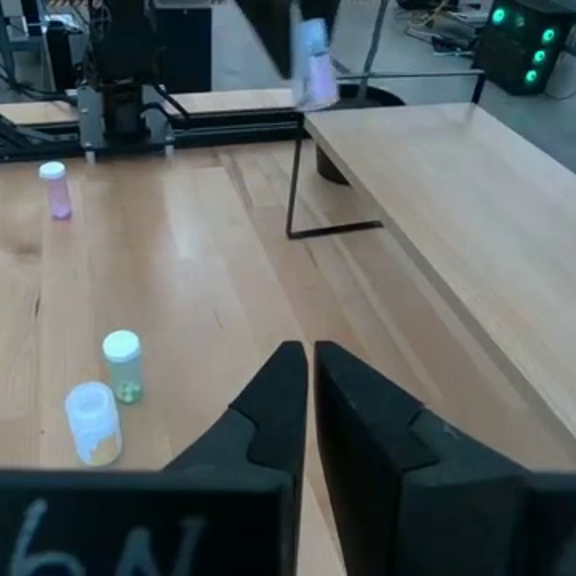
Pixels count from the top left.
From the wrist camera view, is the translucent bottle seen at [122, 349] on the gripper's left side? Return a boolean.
True
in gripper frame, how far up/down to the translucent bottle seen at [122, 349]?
0.124 metres down
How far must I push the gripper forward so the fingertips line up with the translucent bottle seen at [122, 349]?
0.247 metres
